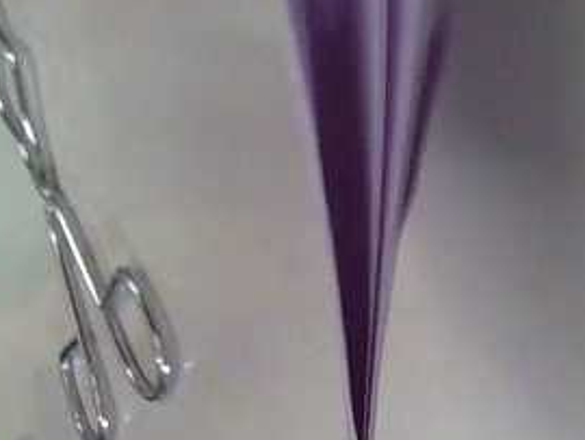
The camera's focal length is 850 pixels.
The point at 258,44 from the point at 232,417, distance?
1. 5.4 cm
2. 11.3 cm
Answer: 2.
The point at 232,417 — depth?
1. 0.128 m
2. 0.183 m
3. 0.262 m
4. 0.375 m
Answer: 3.
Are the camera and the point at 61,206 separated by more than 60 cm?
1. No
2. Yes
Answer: 1.
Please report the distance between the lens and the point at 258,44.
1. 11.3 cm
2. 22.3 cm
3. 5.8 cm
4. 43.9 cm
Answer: 2.
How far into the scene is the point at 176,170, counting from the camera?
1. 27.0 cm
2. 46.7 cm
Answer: 1.
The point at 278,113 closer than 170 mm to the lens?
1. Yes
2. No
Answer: 2.
